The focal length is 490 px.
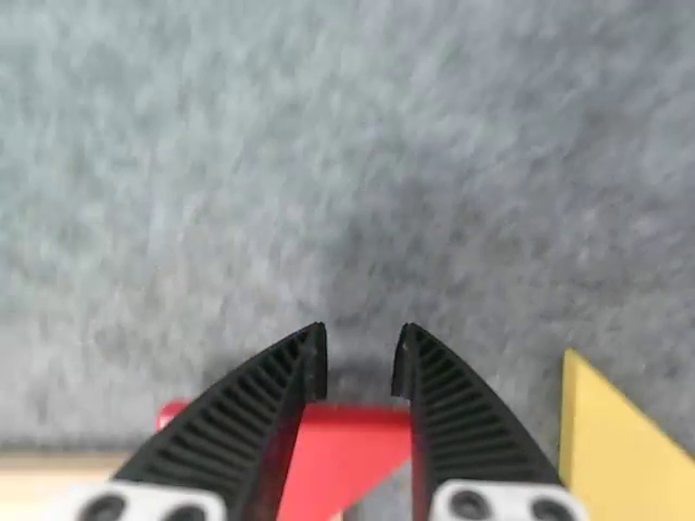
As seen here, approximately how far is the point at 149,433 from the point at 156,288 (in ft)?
0.137

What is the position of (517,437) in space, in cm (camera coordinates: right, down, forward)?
(2.9, 3.2, 8.8)

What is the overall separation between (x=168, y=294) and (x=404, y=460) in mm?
75

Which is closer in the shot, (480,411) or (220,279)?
(480,411)

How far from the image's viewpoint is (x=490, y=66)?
11.7cm

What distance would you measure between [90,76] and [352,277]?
0.079 metres

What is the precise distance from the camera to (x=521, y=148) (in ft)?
0.394

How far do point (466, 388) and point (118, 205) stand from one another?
9.4cm

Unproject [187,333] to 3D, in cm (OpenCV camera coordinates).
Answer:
(-4.5, 1.9, 12.9)

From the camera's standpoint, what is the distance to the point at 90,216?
12.3 cm

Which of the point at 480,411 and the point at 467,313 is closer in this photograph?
the point at 480,411

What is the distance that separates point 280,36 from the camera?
0.116 m

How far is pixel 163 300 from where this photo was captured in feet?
0.418

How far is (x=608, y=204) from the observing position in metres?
0.123

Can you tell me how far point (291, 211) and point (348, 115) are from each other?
0.027 m

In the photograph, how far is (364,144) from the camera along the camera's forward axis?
120 millimetres

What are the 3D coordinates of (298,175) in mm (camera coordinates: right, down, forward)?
(-15, -21, 121)

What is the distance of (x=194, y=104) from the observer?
0.118 meters

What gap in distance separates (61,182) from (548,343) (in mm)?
131

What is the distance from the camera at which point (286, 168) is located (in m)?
0.121
